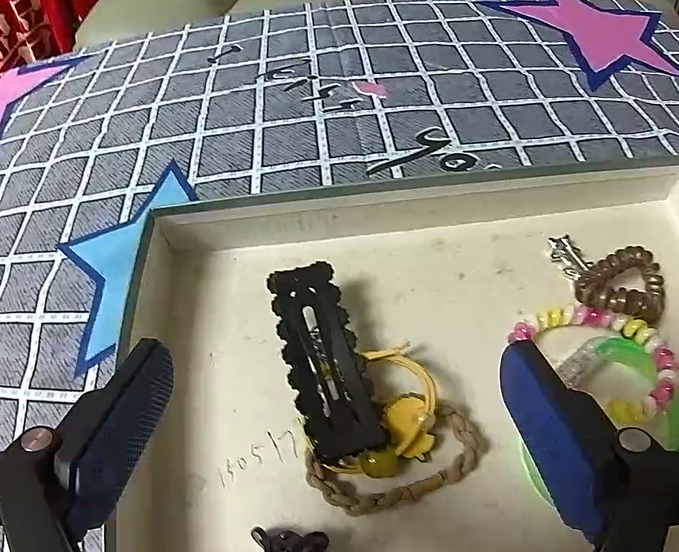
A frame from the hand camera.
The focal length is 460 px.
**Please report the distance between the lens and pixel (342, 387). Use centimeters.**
16.4 centimeters

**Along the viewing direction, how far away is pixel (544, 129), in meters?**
0.263 meters

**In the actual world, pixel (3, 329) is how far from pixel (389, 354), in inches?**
7.9 inches

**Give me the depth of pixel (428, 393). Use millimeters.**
161 millimeters

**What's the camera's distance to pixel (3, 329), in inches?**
7.9 inches

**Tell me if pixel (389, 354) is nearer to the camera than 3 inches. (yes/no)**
no

